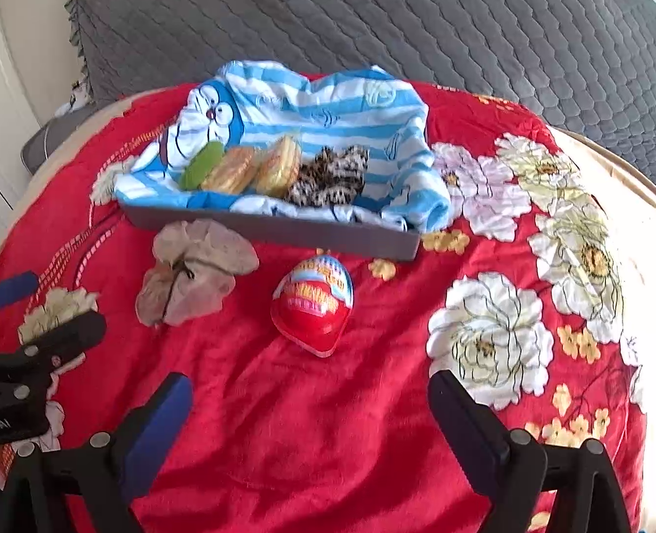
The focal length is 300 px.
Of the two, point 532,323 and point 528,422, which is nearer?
point 528,422

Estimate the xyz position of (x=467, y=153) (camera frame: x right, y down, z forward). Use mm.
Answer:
(171, -141, 324)

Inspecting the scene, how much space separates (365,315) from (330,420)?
79 millimetres

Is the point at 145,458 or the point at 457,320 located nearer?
the point at 145,458

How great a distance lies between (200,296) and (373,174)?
210 mm

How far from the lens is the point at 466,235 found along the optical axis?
245 mm

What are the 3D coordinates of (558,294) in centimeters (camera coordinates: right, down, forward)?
(20.0, 2.0, 20.5)

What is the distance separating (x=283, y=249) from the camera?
10.17 inches

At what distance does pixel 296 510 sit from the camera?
13.5cm

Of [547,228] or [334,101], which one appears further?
[334,101]

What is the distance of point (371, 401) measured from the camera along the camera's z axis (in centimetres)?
17.7

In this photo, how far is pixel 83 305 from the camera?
236mm

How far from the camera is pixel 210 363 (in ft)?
0.652

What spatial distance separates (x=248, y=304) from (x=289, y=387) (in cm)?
7.5

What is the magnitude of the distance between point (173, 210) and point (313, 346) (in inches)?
7.05

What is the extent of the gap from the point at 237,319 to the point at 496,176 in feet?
1.013

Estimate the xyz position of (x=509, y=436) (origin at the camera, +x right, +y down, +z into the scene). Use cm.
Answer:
(5.2, 4.6, 6.3)

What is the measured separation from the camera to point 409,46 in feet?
1.530

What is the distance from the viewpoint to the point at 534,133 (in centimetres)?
35.1

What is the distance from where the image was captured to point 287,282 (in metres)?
0.198

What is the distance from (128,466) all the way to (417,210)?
8.04 inches

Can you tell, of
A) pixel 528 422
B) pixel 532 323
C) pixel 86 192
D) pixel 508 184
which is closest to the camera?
pixel 528 422

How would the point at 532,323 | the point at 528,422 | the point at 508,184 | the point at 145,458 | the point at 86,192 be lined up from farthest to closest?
the point at 86,192
the point at 508,184
the point at 532,323
the point at 528,422
the point at 145,458
